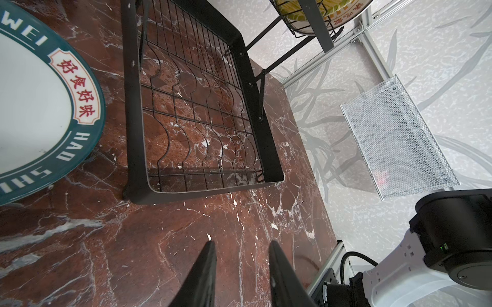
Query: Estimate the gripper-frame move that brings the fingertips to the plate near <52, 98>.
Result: 0.206 m left, then 0.054 m up, then 0.127 m forward
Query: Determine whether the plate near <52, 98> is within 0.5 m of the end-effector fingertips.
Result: yes
